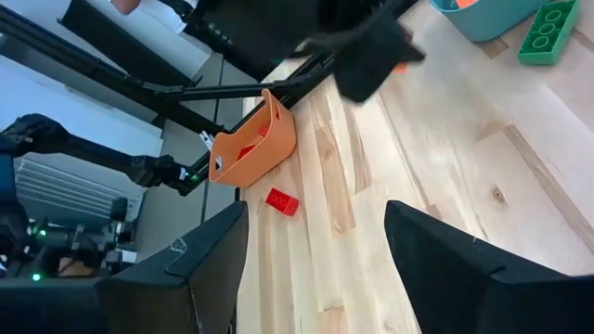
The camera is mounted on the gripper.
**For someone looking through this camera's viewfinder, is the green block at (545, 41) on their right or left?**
right

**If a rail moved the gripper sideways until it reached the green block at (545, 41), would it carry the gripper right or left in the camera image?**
right

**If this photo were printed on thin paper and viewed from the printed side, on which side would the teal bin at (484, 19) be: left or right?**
right

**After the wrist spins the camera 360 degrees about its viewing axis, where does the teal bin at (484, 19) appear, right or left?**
right

